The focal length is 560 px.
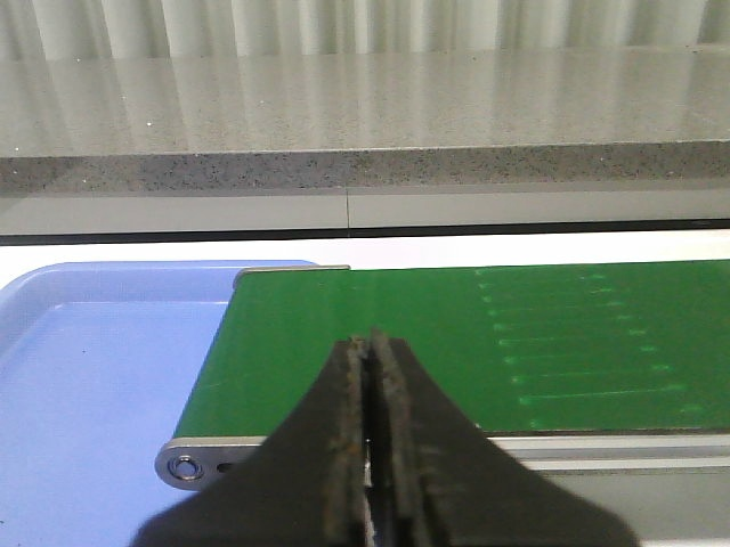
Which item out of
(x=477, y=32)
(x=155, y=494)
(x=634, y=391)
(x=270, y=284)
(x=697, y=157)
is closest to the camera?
(x=634, y=391)

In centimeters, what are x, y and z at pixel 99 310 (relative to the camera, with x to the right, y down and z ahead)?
(-21.9, 4.9, 46.6)

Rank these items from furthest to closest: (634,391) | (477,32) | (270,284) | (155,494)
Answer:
(477,32) > (270,284) > (155,494) > (634,391)

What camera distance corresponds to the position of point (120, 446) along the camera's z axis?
33.8 cm

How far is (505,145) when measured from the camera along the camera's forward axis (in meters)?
0.532

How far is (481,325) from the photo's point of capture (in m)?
0.321

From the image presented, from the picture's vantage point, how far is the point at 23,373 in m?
0.401

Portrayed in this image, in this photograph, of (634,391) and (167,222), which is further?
(167,222)

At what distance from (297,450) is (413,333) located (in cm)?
24.8

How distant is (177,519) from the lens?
0.180ft

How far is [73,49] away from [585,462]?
1113 millimetres

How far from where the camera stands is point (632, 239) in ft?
1.814

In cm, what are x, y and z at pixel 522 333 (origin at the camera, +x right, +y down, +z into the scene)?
(8.7, 4.6, 31.3)

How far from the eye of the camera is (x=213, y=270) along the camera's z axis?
46.7 cm

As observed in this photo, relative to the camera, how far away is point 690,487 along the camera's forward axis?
0.867 feet

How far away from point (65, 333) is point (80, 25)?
2.639ft

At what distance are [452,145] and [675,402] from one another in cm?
33.0

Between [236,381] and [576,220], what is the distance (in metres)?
0.410

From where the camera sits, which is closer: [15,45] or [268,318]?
[268,318]

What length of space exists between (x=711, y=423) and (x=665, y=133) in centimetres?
37.5

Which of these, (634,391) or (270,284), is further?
(270,284)

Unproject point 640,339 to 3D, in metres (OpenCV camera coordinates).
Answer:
(0.148, 0.047, 0.305)

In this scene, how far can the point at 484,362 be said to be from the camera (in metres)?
0.292
